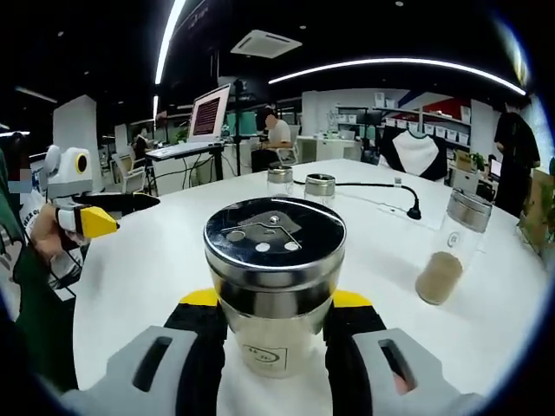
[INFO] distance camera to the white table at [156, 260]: 0.212 m
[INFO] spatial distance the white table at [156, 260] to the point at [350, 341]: 0.254 m
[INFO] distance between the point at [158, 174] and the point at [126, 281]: 1.630 m
